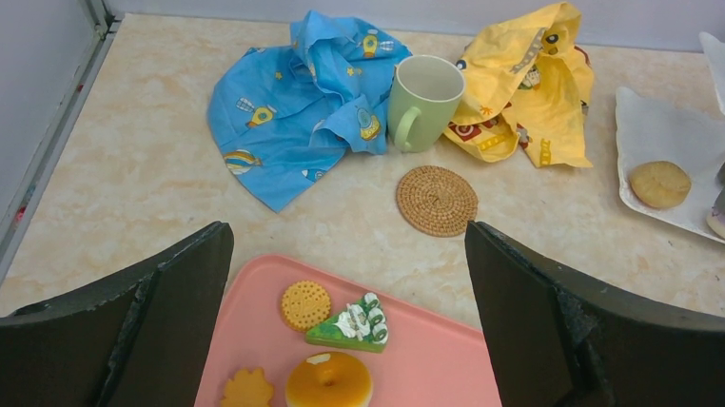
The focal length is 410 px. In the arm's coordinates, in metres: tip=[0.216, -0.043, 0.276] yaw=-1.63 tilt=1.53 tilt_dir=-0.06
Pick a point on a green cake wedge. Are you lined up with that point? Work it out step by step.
Green cake wedge: pixel (353, 330)
Spot straight below the gripper: (316, 376)
Offset right in the image ≈ 0.030 m
Offset up in the image ≈ 0.039 m
Image right, in the arm's axes = (cos(yaw), sin(yaw)) = (cos(-1.63), sin(-1.63)) = (-0.059, -0.998)
Image up, in the arm's axes = (-sin(yaw), cos(yaw)) = (0.998, -0.059)
Move = offset right * image right + offset up * image up = 0.030 * (-0.059, -0.998) + 0.039 * (0.998, -0.059) = (0.037, -0.032) m
New position = tip + move = (0.216, -0.043) + (0.037, -0.032) = (0.253, -0.075) m
Distance to move = sqrt(0.037^2 + (-0.032)^2) = 0.049 m
Lined up (within 0.02 m)? 0.049 >= 0.02, so no
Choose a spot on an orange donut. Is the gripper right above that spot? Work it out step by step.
Orange donut: pixel (330, 378)
Spot straight below the gripper: (316, 376)
Offset right in the image ≈ 0.011 m
Offset up in the image ≈ 0.000 m
Image right, in the arm's axes = (cos(yaw), sin(yaw)) = (cos(-1.63), sin(-1.63)) = (-0.059, -0.998)
Image up, in the arm's axes = (-sin(yaw), cos(yaw)) = (0.998, -0.059)
Move = offset right * image right + offset up * image up = 0.011 * (-0.059, -0.998) + 0.000 * (0.998, -0.059) = (-0.001, -0.011) m
New position = tip + move = (0.216, -0.043) + (-0.001, -0.011) = (0.215, -0.054) m
Distance to move = sqrt((-0.001)^2 + (-0.011)^2) = 0.011 m
Lined up (within 0.02 m)? 0.011 < 0.02, so yes
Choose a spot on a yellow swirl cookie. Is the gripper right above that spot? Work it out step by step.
Yellow swirl cookie: pixel (305, 298)
Spot straight below the gripper: (316, 376)
Offset right in the image ≈ -0.013 m
Offset up in the image ≈ 0.076 m
Image right, in the arm's axes = (cos(yaw), sin(yaw)) = (cos(-1.63), sin(-1.63)) = (-0.059, -0.998)
Image up, in the arm's axes = (-sin(yaw), cos(yaw)) = (0.998, -0.059)
Move = offset right * image right + offset up * image up = -0.013 * (-0.059, -0.998) + 0.076 * (0.998, -0.059) = (0.077, 0.008) m
New position = tip + move = (0.216, -0.043) + (0.077, 0.008) = (0.293, -0.035) m
Distance to move = sqrt(0.077^2 + 0.008^2) = 0.077 m
Lined up (within 0.02 m)? 0.077 >= 0.02, so no
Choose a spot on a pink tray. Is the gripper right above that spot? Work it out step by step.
Pink tray: pixel (431, 369)
Spot straight below the gripper: (316, 376)
Offset right in the image ≈ 0.106 m
Offset up in the image ≈ 0.017 m
Image right, in the arm's axes = (cos(yaw), sin(yaw)) = (cos(-1.63), sin(-1.63)) = (-0.059, -0.998)
Image up, in the arm's axes = (-sin(yaw), cos(yaw)) = (0.998, -0.059)
Move = offset right * image right + offset up * image up = 0.106 * (-0.059, -0.998) + 0.017 * (0.998, -0.059) = (0.011, -0.107) m
New position = tip + move = (0.216, -0.043) + (0.011, -0.107) = (0.227, -0.150) m
Distance to move = sqrt(0.011^2 + (-0.107)^2) = 0.108 m
Lined up (within 0.02 m)? 0.108 >= 0.02, so no
